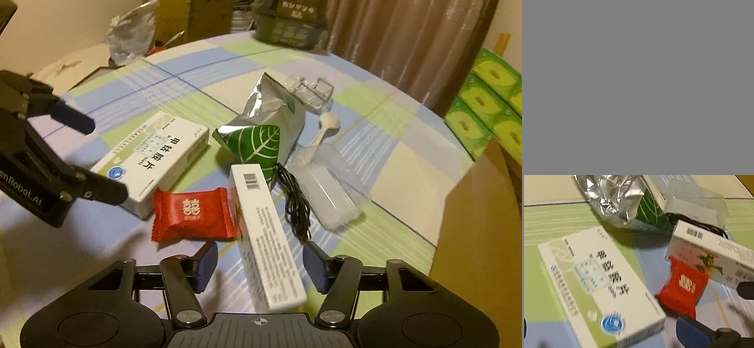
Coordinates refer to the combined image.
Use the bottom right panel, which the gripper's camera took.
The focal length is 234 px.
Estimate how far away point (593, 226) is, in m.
0.278
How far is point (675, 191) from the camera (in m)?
0.334
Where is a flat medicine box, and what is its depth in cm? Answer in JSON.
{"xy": [600, 289], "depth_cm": 19.5}
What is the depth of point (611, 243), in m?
0.229
